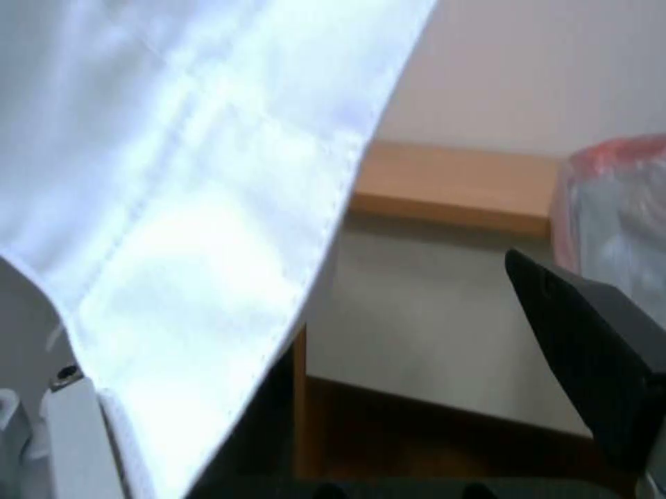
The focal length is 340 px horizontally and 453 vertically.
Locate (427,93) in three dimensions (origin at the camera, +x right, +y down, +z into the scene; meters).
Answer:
(0.161, -0.201, 0.580)

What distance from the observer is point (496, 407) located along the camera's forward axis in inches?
13.08

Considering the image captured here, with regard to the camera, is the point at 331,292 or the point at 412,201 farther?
the point at 331,292

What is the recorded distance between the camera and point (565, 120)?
0.54m

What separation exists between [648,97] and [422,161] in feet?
1.24

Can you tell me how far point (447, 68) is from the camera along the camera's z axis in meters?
0.56

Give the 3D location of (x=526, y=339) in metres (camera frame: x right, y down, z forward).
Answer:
(0.177, 0.062, 0.309)

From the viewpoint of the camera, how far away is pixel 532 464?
550 mm

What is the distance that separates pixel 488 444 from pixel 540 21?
52.6cm

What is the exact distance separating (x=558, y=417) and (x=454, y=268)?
152 mm

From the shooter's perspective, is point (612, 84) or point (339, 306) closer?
point (339, 306)

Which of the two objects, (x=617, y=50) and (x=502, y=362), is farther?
(x=617, y=50)

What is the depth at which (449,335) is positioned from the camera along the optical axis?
0.32m

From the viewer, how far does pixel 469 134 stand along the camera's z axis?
22.83 inches

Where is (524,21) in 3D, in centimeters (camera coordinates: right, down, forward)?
(29.9, -26.7, 52.4)

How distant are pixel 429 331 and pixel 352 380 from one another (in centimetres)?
9.3

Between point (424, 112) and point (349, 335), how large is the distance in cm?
37.0

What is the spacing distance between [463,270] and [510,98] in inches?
14.34

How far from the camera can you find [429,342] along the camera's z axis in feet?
1.08

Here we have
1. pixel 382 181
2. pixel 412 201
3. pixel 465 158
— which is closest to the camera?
pixel 412 201

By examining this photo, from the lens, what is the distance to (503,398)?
0.33 meters

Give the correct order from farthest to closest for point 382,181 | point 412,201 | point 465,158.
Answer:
point 465,158
point 382,181
point 412,201

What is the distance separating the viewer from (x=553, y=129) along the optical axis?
1.807 feet
